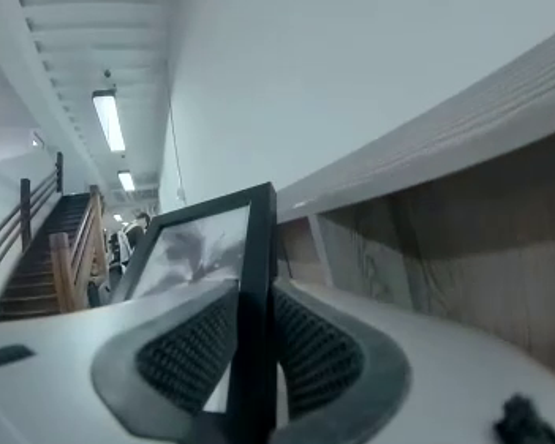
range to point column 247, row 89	0.530 m
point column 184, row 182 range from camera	1.587 m
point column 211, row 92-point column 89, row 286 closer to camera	point column 211, row 92
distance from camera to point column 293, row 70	0.369 m
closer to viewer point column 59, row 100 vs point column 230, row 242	point column 230, row 242
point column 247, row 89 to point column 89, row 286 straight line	3.801 m
